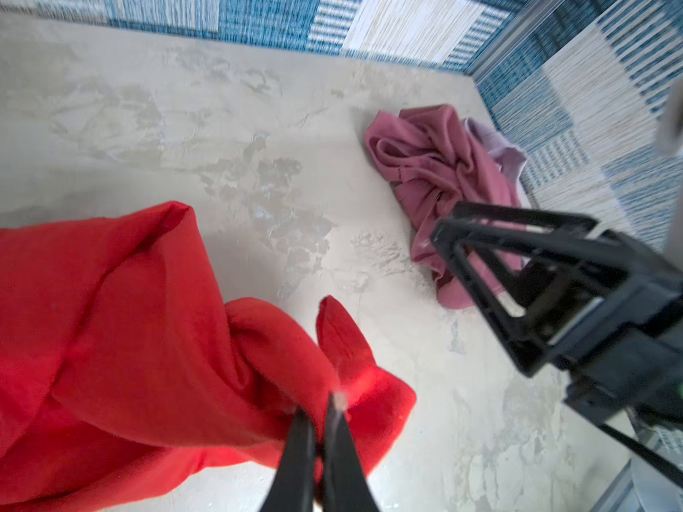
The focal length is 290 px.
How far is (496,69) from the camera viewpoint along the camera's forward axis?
65.3 centimetres

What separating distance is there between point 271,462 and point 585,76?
72.6cm

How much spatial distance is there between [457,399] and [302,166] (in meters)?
0.34

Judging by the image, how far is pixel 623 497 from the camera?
46.4 cm

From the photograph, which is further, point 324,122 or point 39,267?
point 324,122

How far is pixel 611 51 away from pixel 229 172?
0.65m

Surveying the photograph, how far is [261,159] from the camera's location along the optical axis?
0.35m

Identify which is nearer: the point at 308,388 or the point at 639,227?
the point at 308,388

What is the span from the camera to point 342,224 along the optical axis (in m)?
0.38

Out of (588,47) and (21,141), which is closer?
(21,141)

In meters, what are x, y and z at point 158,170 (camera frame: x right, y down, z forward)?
(-0.198, -0.086, 0.292)

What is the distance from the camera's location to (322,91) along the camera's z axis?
0.43 m

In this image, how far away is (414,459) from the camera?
332mm

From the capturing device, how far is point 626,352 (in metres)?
0.12

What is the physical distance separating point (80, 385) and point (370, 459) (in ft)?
0.55

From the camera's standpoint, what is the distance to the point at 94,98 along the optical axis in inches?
11.12

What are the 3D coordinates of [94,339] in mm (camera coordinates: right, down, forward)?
(-147, 47, 161)

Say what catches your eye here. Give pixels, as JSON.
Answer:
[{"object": "cloth", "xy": [103, 332]}]
